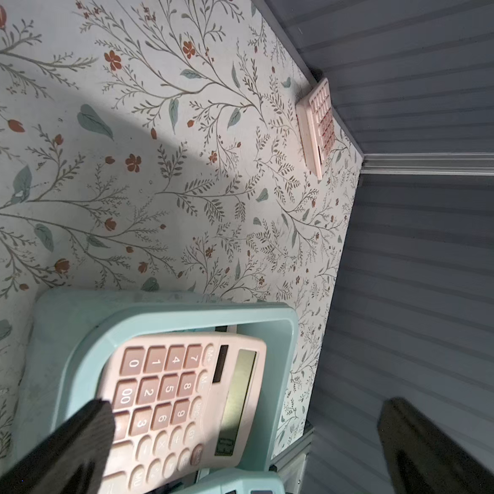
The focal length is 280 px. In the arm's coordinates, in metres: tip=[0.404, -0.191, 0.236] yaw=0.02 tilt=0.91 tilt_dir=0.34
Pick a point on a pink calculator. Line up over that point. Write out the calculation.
Pink calculator: pixel (180, 383)
Spot straight below the gripper: (126, 339)
Gap right in the image ~ 0.056 m
Gap up in the image ~ -0.069 m
Image right, in the arm's axes = (cos(yaw), sin(yaw)) = (cos(0.02), sin(0.02)) = (1.000, 0.020)
Image up, in the arm's axes = (-sin(yaw), cos(yaw)) = (-0.020, 1.000)
Move = gap right * image right + gap up * image up = 0.056 * (1.000, 0.020) + (-0.069) * (-0.020, 1.000) = (0.057, -0.068) m
Target = tip + move = (0.404, -0.191) + (0.057, -0.068) = (0.461, -0.259) m
Length of the move = sqrt(0.057**2 + (-0.068)**2) = 0.089 m
Lined up before the move (within 0.02 m)? 0.089 >= 0.02, so no
